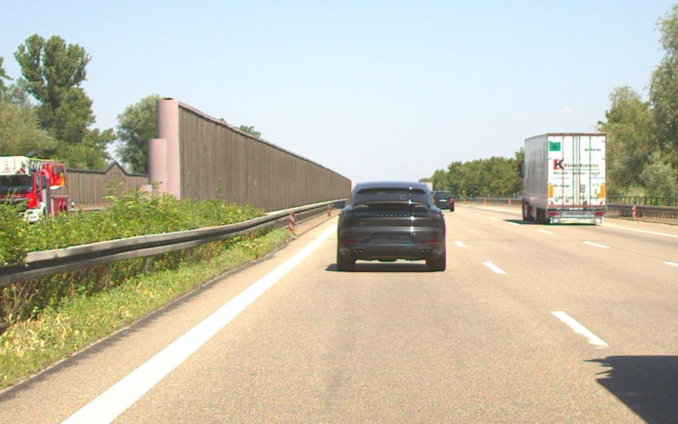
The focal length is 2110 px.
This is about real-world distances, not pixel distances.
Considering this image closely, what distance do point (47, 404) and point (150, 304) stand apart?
34.6 feet

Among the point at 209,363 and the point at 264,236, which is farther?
the point at 264,236

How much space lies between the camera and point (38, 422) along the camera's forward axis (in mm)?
13508

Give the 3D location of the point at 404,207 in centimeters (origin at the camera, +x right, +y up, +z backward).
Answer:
(112, 8, -3610)

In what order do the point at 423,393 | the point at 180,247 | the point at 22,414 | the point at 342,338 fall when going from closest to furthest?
the point at 22,414 → the point at 423,393 → the point at 342,338 → the point at 180,247

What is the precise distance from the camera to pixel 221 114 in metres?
55.6

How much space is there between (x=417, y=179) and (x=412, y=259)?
194 centimetres

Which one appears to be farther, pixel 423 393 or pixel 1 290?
pixel 1 290

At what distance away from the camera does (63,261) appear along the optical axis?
2371cm

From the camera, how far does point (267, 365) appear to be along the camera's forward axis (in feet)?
58.9

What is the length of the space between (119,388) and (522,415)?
10.8 ft

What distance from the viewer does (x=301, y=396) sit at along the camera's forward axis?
50.3 feet

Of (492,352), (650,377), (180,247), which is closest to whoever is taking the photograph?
(650,377)

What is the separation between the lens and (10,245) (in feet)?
66.4

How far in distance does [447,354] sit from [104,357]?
10.2ft

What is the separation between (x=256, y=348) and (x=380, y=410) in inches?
216

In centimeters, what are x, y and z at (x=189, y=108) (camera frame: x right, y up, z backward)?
(-340, 236, -4805)

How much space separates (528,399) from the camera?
15.3 meters

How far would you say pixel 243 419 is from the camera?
45.3ft

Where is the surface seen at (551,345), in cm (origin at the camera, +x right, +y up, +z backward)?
(206, -129, -2042)

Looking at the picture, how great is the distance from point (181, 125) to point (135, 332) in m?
26.7

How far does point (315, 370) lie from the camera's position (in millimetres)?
17503

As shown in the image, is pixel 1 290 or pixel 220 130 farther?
pixel 220 130
